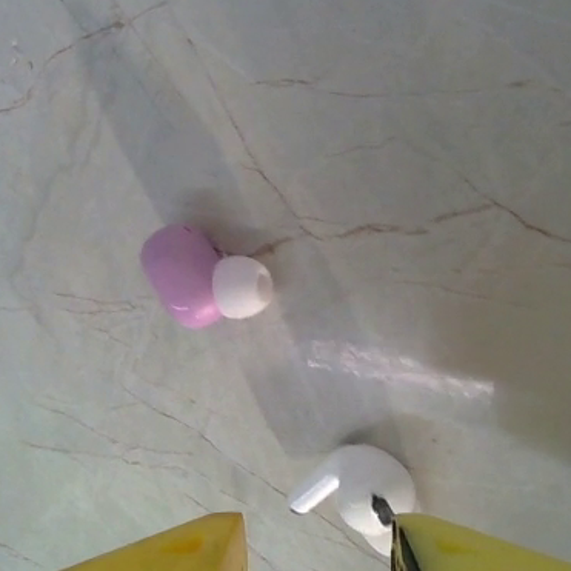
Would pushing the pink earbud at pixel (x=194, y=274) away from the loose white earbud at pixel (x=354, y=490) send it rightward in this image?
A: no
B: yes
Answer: A
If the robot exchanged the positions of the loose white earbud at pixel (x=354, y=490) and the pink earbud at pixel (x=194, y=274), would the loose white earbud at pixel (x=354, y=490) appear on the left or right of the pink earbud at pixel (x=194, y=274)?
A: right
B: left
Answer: B
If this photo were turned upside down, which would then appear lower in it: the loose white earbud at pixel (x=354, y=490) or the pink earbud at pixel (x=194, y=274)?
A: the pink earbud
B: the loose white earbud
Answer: A
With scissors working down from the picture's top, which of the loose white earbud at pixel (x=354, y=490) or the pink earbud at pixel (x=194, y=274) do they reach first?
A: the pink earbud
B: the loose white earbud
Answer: A
